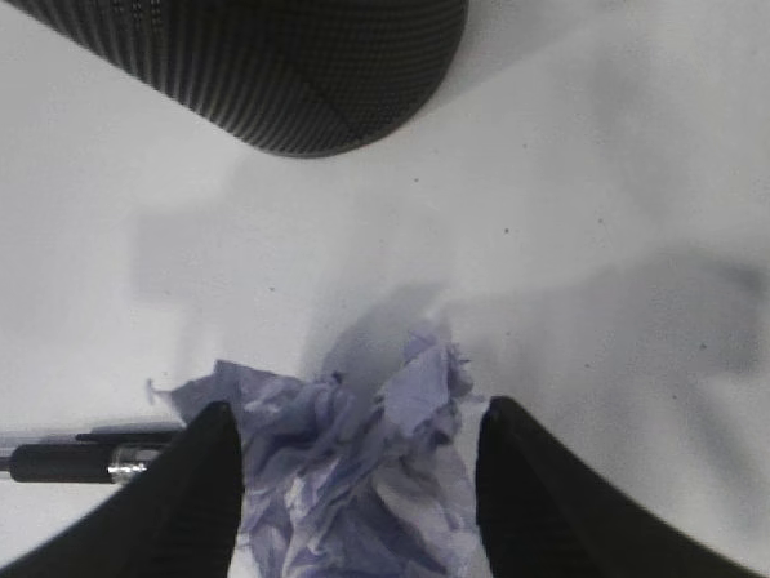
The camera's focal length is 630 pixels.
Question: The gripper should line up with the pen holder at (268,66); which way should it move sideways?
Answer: Left.

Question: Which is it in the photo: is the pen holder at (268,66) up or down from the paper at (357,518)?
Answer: Up.

